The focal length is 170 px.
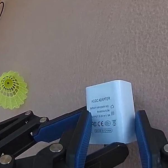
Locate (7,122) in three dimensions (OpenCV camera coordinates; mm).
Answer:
(-79, 40, 160)

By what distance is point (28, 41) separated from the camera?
0.30 metres

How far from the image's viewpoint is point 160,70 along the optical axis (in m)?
0.13

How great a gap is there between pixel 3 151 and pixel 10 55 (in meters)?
0.28

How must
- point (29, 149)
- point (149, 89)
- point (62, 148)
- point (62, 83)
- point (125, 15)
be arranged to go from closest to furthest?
point (62, 148)
point (149, 89)
point (125, 15)
point (62, 83)
point (29, 149)

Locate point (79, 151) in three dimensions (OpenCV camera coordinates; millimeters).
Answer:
(-3, 33, 80)

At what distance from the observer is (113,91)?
0.393 ft

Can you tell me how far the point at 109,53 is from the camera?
171 millimetres

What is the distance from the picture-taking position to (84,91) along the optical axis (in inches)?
7.49

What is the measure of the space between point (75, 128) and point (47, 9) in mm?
240

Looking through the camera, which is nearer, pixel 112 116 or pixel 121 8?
pixel 112 116

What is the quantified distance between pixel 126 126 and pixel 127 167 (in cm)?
5.9

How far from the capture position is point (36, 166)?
0.07 metres

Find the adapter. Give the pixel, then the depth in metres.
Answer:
(110,115), 0.119 metres

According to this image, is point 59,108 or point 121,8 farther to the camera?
point 59,108

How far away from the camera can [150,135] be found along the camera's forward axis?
86 millimetres

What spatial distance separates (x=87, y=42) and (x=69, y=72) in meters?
0.04

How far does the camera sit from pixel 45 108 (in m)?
0.24
